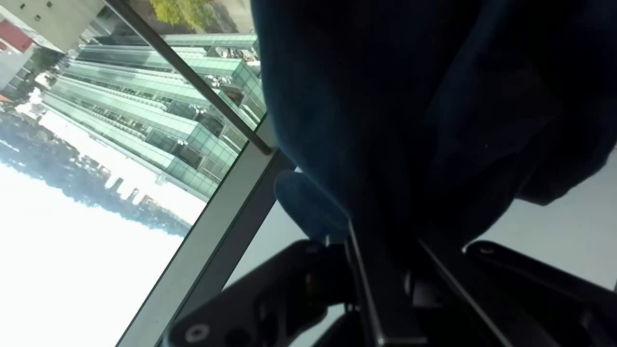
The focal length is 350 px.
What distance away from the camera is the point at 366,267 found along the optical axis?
0.101 metres

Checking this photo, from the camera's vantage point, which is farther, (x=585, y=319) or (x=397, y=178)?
(x=397, y=178)

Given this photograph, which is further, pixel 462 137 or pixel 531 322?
pixel 462 137

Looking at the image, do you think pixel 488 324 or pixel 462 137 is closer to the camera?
pixel 488 324

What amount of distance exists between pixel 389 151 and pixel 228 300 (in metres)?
0.081

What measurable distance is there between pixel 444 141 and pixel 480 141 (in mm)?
14

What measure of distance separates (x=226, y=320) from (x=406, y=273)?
0.074 meters

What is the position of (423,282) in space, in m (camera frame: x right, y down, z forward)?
(0.039, 0.037, 0.122)

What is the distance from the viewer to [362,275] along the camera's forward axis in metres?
0.097

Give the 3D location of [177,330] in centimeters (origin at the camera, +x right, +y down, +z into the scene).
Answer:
(-3.0, 3.5, 8.0)

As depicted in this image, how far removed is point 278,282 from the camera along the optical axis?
101 millimetres

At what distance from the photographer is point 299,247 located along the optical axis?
118mm

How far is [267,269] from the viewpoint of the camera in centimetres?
10.6

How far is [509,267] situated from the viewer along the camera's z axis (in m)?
0.111

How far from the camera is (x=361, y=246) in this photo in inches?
4.56

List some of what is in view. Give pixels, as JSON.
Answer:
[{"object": "cloth", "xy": [410, 120]}]

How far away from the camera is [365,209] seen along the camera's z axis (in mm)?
137

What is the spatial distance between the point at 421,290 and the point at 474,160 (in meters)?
0.057
